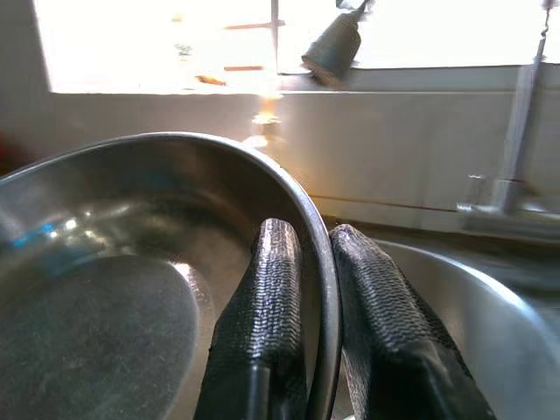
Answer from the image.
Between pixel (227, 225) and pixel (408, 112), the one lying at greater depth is pixel (408, 112).
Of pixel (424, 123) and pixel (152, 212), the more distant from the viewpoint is pixel (424, 123).
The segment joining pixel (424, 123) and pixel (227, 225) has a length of 38.3cm.
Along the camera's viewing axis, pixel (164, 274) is 17.0cm out.
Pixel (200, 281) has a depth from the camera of 16.2cm.
